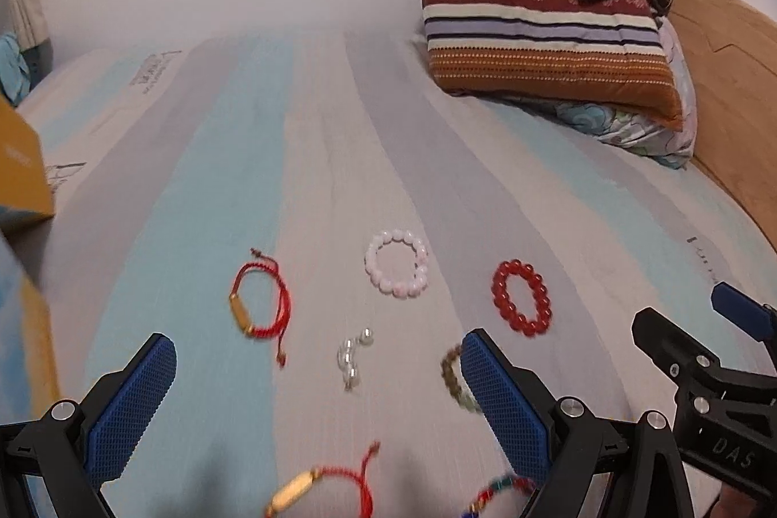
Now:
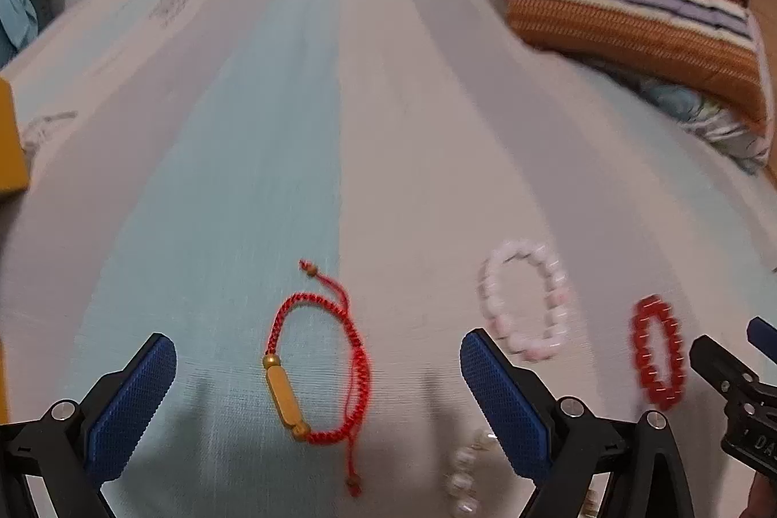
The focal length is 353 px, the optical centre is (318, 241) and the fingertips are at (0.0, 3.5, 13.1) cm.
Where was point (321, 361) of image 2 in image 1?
[262, 296]
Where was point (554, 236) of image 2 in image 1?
[423, 225]
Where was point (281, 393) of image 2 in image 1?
[239, 311]
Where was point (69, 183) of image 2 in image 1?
[90, 212]
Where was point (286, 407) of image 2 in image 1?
[242, 318]
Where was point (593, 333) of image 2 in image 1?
[451, 282]
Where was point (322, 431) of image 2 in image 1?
[263, 328]
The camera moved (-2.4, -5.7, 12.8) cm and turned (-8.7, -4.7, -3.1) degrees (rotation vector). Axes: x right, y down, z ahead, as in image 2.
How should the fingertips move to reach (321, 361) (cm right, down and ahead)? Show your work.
In image 1: (262, 296)
Lens distortion: small
Without the rotation = (262, 296) rotated by (8.7, 4.7, 3.1) degrees = (290, 239)
Parallax in y = 239 − 361 = -122 px
Pixels from centre = 239 − 241 = -2 px
Depth = (focal length × move down − pixels from centre × move ahead) ÷ parallax = (353 × (-5.7) − (-2) × 12.8) ÷ (-122) = (-2012.1 − (-25.6)) ÷ (-122) = -1986.5 ÷ (-122) = 16.3 cm
Right of the camera ≈ 0.2 cm
Down from the camera ≈ 5.8 cm
Offset = (right, down, depth) − fingertips = (0.2, 5.8, 16.3) − (0.0, 3.5, 13.1) = (0.2, 2.3, 3.2) cm
Would closing now pinch that exact spot? no
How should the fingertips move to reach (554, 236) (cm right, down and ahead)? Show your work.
In image 1: (423, 225)
Lens distortion: too large to triangulate
Depth by eye ≈ 20.8 cm
Right of the camera ≈ 16.6 cm
Down from the camera ≈ -0.3 cm
Offset = (right, down, depth) − fingertips = (16.6, -0.3, 20.8) − (0.0, 3.5, 13.1) = (16.6, -3.8, 7.7) cm
Would closing now pinch that exact spot? no
